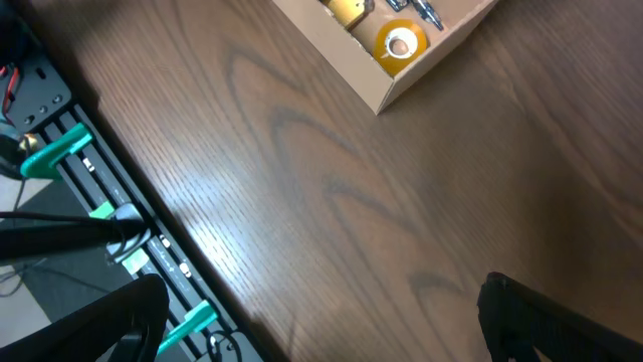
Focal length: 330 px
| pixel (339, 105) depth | 36.8 centimetres |
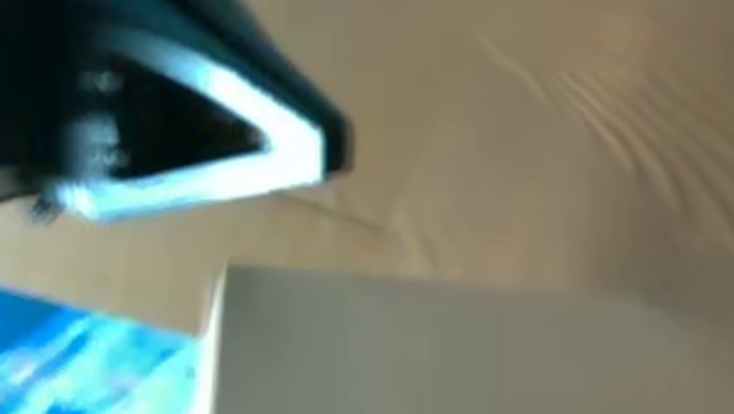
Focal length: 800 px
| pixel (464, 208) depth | 66.9 centimetres |
